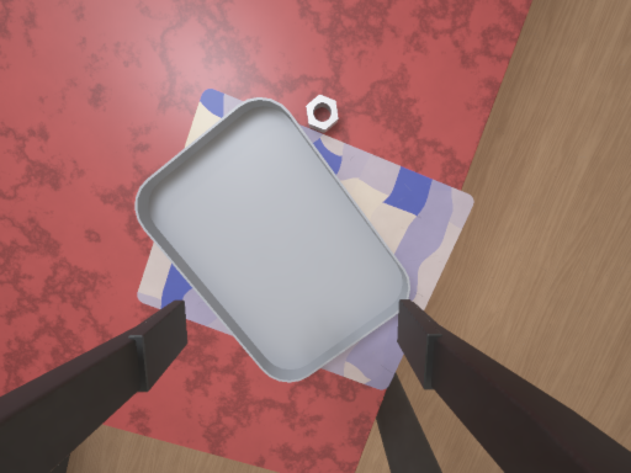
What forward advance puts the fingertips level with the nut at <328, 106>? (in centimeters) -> I'd say 19.6 cm.
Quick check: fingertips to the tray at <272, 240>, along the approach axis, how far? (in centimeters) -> Approx. 20.0 cm.
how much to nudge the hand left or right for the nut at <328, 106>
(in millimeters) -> Maybe 28 mm to the right.
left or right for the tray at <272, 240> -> Looks like left.
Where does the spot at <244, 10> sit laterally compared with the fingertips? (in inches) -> Just about 2.5 in to the left.
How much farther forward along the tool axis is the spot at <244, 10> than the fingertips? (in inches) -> Approximately 8.3 in.
